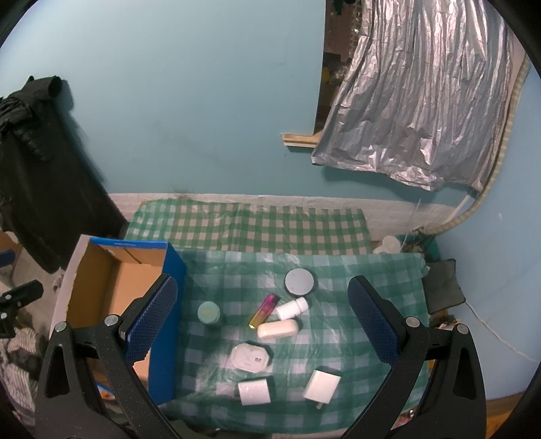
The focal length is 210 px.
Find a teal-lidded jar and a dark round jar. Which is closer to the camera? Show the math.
Teal-lidded jar: at (209, 312), depth ≈ 31.7 cm
Dark round jar: at (299, 281), depth ≈ 38.6 cm
Depths: 31.7 < 38.6
Closer to the camera: teal-lidded jar
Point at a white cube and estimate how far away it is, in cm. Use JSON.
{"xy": [254, 392], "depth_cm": 26.0}
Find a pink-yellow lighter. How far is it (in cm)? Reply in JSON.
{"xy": [264, 310], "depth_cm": 36.9}
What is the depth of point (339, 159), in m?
0.665
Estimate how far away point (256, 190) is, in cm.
91.2
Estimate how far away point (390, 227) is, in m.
1.046
